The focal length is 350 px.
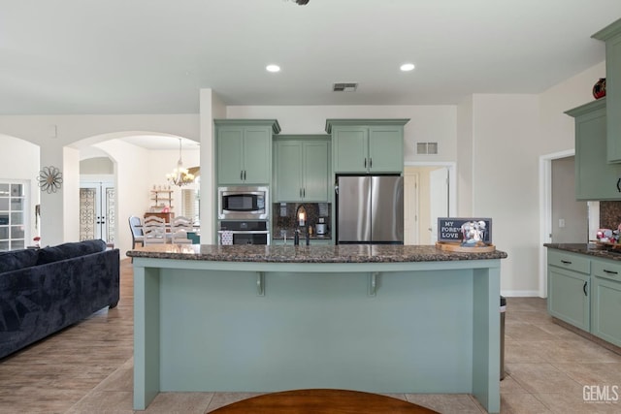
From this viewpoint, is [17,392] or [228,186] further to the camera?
[228,186]

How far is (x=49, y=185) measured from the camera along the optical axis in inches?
223

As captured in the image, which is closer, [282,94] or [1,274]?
[1,274]

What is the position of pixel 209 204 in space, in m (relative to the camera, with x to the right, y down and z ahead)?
(-1.31, -0.04, 4.50)

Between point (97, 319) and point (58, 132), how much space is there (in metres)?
3.42

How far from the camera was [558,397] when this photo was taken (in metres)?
2.36

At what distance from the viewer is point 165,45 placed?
130 inches

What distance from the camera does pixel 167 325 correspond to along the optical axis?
2.40 metres

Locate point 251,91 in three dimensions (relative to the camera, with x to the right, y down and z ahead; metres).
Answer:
(-0.77, -1.52, 4.56)

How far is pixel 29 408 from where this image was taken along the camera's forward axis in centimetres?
224

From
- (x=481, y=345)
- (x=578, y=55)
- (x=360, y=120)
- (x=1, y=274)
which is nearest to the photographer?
(x=481, y=345)

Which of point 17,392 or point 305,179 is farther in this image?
point 305,179

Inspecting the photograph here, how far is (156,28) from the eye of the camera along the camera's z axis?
3.00 metres

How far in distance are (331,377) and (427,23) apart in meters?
2.90

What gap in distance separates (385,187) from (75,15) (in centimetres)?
358

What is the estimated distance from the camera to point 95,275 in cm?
395

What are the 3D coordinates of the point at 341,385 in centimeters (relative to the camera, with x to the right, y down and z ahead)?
(21, 123, 238)

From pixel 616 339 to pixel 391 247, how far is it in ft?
7.32

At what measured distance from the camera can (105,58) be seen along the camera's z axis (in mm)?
3588

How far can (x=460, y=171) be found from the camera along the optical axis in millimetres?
5117

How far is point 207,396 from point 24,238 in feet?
25.0

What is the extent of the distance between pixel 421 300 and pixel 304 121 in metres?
3.51

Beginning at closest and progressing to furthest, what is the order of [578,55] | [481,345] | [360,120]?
[481,345], [578,55], [360,120]
